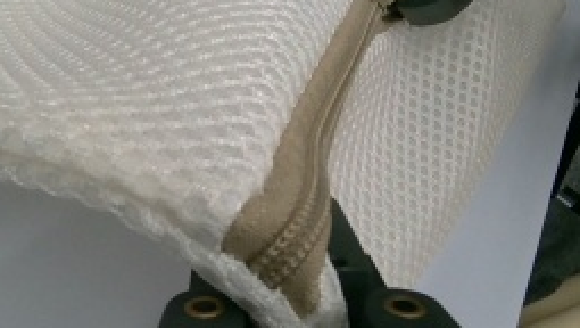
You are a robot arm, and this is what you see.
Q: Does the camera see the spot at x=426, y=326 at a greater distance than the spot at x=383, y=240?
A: No.
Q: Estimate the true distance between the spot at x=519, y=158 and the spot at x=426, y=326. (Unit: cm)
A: 17.1 cm.
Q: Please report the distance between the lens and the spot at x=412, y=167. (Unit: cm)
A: 15.1 cm.
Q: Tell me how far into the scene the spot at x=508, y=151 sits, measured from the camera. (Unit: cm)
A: 21.6 cm.
